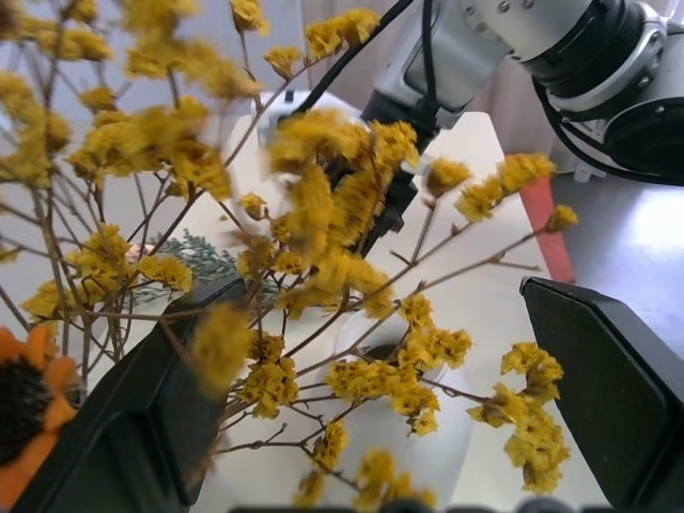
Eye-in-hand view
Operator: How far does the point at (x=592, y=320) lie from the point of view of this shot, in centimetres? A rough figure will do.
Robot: 8cm.
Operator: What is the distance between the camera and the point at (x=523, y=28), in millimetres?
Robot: 223mm.
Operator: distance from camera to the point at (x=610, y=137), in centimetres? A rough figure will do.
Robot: 27cm.
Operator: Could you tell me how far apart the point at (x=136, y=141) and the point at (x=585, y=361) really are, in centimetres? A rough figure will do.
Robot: 10cm.
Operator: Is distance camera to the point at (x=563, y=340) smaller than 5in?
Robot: Yes.
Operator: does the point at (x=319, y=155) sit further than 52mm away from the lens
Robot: Yes.
